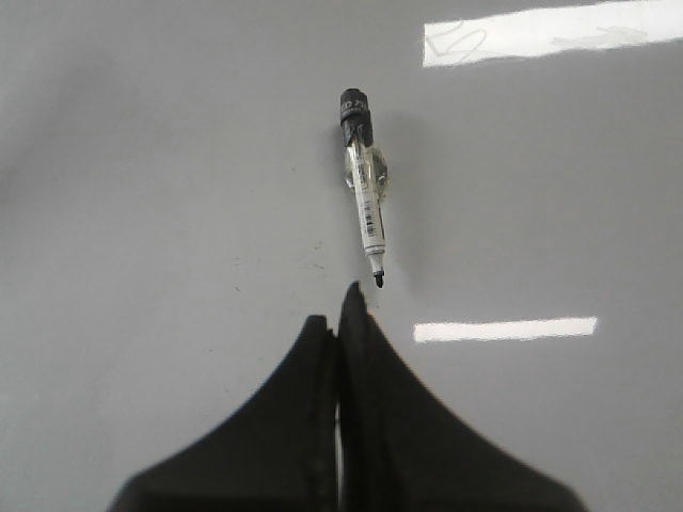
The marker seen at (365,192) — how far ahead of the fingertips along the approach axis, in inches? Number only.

9.3

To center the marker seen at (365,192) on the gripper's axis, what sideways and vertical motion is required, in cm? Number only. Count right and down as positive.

[1.9, 2.3]

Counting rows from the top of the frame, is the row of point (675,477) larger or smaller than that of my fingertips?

larger

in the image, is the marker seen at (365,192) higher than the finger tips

yes

